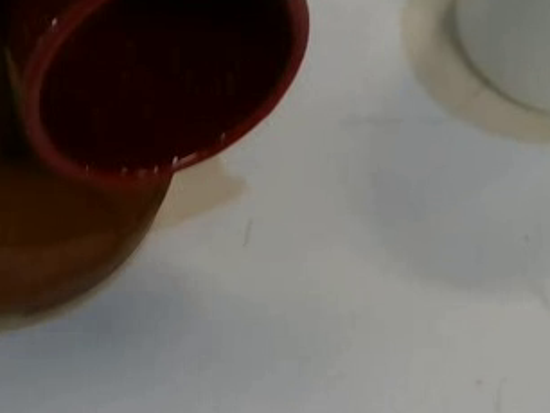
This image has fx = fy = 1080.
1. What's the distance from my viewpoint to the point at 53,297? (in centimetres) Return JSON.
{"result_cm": 39.9}
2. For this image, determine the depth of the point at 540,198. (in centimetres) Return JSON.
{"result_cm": 44.3}
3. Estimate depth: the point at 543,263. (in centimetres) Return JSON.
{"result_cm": 42.9}
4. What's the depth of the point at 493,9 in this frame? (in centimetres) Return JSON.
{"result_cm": 44.0}
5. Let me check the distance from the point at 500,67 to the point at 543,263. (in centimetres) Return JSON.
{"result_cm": 8.4}
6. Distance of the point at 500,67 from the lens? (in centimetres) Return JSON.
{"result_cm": 45.4}
